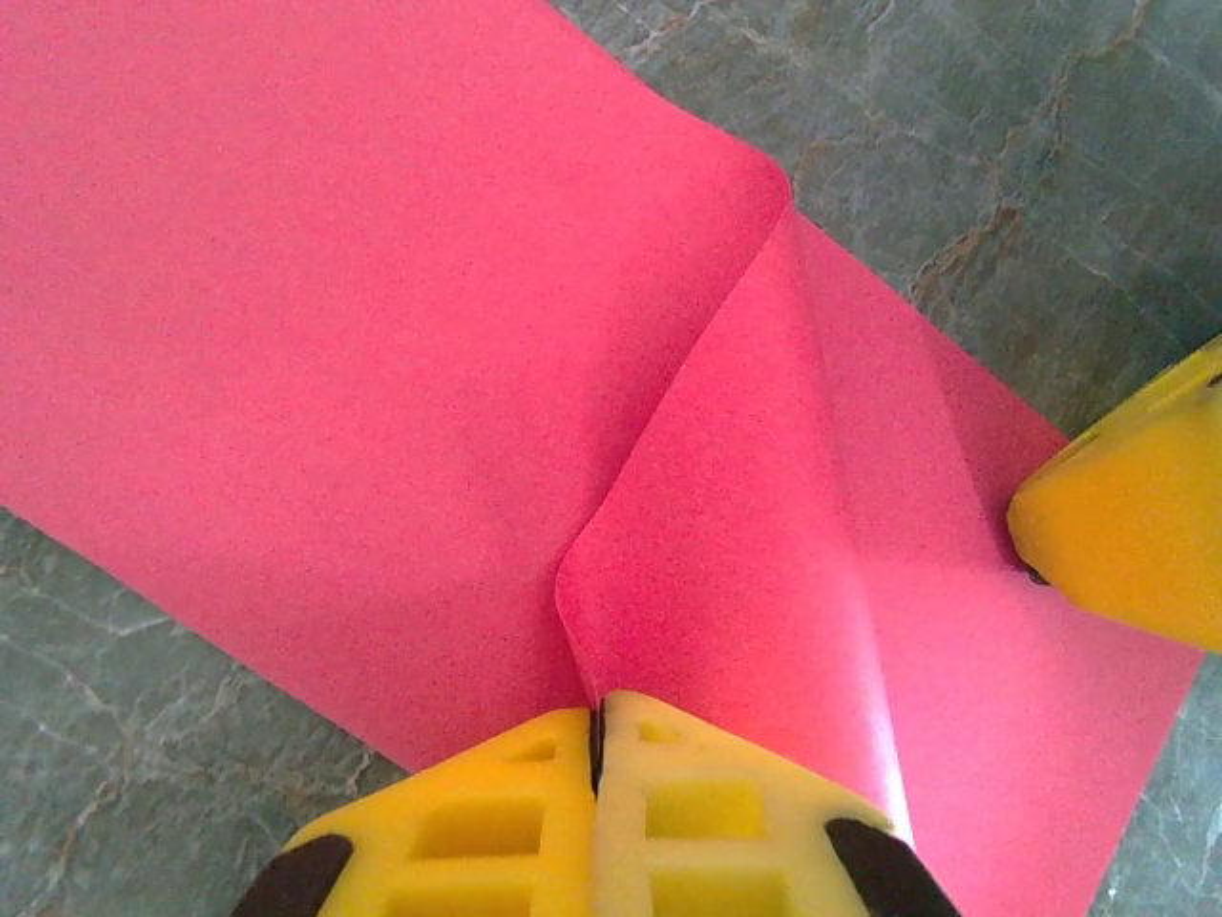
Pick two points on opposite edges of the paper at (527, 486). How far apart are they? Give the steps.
Real size ≈ 9.7 cm
Opposite edges: (364, 736), (748, 149)
Size in the image = √((748 - 364)² + (736 - 149)²) = 701 px
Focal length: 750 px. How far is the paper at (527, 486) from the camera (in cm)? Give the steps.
Depth = focal length × real size / size in the image = 750 × 9.7 / 701 = 10.4 cm
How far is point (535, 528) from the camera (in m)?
0.098
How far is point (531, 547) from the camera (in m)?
0.098
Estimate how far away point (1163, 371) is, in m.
0.120
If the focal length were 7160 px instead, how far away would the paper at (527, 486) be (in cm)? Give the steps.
Depth = focal length × real size / size in the image = 7160 × 9.7 / 701 = 99.1 cm
